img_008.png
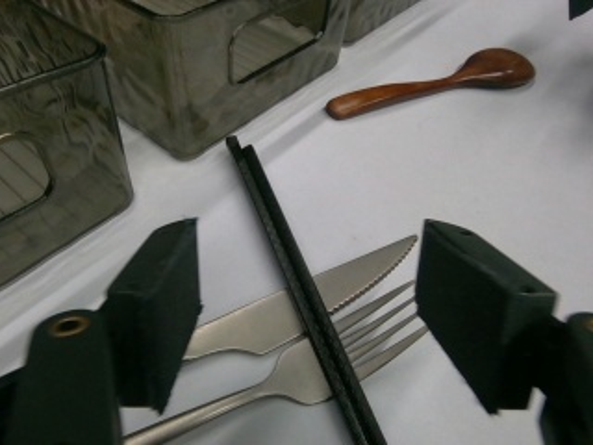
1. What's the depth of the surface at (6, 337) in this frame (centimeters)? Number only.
14.7
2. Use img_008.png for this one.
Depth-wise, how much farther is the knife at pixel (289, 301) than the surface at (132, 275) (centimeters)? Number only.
9.9
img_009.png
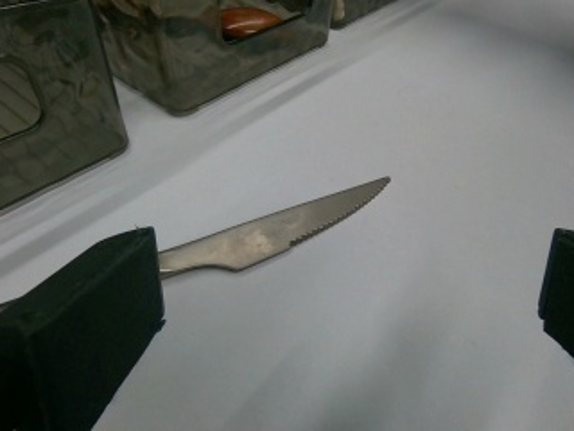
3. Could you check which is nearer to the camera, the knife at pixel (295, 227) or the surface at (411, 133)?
knife at pixel (295, 227)
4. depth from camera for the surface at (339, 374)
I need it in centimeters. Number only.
14.3
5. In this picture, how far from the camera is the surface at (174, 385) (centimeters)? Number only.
13.8
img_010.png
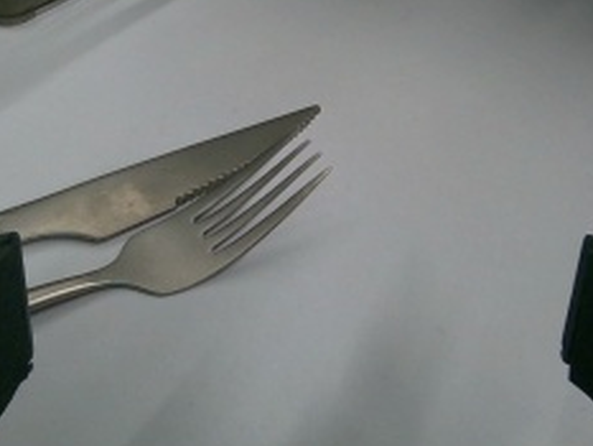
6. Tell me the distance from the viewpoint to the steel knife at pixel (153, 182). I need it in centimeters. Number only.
17.4
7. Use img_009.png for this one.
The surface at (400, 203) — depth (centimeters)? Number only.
20.0
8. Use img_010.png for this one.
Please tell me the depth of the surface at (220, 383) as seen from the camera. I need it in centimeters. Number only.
14.0
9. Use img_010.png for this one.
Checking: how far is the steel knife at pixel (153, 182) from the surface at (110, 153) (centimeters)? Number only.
2.0
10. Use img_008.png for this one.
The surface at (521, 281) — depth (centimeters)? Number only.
7.3
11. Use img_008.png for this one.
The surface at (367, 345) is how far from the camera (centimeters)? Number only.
16.6
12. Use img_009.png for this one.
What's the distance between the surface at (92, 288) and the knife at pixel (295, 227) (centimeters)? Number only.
12.5
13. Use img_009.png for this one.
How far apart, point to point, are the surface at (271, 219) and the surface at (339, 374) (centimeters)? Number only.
7.7
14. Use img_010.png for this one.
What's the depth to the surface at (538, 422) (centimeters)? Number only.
15.3
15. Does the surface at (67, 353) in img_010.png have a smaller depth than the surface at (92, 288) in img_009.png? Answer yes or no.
no
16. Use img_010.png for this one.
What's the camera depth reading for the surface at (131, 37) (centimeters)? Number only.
21.8
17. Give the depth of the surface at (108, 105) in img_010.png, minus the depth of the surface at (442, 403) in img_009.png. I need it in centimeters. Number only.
5.5
